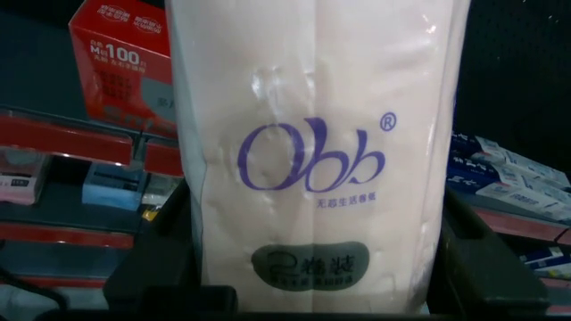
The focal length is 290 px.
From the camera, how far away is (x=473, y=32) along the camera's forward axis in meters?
0.56

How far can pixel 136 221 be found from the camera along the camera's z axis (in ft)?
2.22

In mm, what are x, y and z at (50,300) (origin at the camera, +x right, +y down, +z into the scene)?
(-690, 411, 869)

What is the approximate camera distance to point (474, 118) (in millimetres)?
755

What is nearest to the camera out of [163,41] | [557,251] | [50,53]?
[163,41]

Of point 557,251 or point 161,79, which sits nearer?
point 161,79

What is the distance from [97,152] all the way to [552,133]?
3.534 feet

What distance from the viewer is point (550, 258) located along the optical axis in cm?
98.9

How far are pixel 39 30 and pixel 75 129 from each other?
0.508 ft

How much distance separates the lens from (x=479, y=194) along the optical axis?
53.7cm

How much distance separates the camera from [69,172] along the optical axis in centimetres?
66.2

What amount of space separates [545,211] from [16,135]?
0.88 m

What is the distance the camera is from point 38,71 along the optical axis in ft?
1.09

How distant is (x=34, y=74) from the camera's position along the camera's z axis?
330 millimetres

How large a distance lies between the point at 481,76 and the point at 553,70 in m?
0.15

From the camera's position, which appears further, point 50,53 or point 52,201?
point 52,201

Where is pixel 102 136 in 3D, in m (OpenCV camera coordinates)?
(-0.202, -0.029, 0.325)

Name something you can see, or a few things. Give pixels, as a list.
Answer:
- white toilet-paper pack [317, 152]
